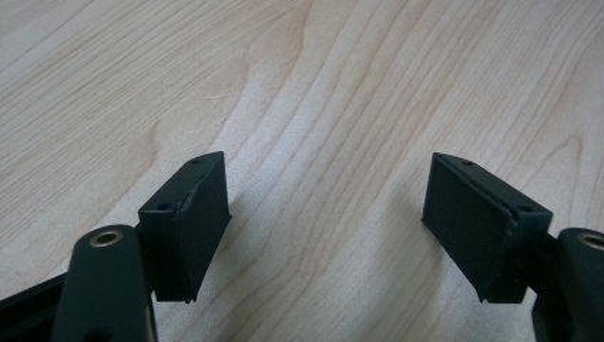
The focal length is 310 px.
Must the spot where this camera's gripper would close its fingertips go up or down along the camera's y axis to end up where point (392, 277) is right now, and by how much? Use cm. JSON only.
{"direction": "down", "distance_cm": 2.6}

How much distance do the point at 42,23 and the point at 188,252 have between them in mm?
161

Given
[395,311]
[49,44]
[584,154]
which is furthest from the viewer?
[49,44]

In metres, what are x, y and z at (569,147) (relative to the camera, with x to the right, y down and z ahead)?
(0.104, -0.009, 0.120)

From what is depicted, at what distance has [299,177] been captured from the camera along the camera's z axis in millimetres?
113

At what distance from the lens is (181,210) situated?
66mm

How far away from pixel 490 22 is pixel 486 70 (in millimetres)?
34

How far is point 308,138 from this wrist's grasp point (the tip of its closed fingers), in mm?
22

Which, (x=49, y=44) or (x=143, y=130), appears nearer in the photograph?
(x=143, y=130)

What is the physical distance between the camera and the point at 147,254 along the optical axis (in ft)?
0.218

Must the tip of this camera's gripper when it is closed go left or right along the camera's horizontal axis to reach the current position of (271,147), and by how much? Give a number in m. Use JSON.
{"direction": "left", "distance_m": 0.021}

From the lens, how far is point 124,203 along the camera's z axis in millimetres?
109

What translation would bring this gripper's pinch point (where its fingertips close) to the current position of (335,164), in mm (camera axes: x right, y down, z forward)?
(3, -10, 2)

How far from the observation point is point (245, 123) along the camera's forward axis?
0.408 ft

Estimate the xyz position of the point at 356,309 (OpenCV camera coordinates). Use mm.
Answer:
(17, 42, 93)

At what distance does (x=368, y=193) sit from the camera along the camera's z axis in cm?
11.0

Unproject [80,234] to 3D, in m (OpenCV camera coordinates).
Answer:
(-0.075, 0.021, 0.104)

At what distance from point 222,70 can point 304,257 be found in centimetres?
8.9

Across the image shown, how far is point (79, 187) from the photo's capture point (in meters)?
0.112

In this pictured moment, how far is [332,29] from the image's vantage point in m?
0.150

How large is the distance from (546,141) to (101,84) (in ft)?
0.610

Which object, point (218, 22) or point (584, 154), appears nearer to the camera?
point (584, 154)

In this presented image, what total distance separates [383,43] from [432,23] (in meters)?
0.030

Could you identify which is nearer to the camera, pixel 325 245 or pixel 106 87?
pixel 325 245

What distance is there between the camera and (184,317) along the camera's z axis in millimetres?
92

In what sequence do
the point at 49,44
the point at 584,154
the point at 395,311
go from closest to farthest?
the point at 395,311 < the point at 584,154 < the point at 49,44

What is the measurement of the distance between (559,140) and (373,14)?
0.099 metres
